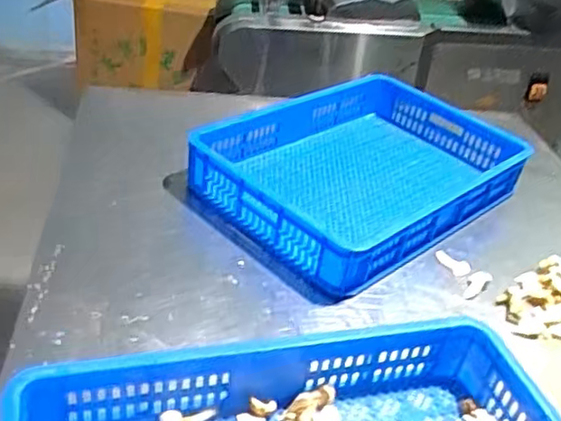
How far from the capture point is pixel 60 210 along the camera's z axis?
108.6 cm

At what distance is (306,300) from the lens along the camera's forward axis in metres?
1.003

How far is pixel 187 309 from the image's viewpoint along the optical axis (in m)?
0.931

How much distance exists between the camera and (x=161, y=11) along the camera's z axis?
109.96 inches

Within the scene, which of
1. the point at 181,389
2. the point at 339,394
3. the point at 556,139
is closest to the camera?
the point at 181,389

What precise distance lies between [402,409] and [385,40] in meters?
1.672

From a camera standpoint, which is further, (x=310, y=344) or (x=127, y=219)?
(x=127, y=219)

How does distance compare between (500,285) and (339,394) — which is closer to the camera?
(339,394)

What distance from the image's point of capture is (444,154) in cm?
146.9

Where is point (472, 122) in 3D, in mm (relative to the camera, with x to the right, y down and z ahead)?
(432, -199, 1454)

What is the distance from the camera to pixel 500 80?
2.328 metres

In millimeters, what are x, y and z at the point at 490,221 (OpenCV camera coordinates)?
(422, 23, 1301)

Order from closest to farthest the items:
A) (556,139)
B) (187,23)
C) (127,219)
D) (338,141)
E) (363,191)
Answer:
(127,219) → (363,191) → (338,141) → (556,139) → (187,23)

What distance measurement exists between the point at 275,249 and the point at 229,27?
51.92 inches

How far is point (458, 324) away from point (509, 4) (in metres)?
1.883

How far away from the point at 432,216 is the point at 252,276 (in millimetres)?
333

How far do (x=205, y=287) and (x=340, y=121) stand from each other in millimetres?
650

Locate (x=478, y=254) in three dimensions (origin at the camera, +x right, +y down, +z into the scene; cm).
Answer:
(37.7, 8.4, 123.0)

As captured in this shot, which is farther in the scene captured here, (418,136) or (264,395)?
(418,136)

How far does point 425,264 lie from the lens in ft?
3.719

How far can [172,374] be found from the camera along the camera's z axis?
73.0cm

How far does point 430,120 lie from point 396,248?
0.533 m

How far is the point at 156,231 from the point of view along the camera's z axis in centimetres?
110.3
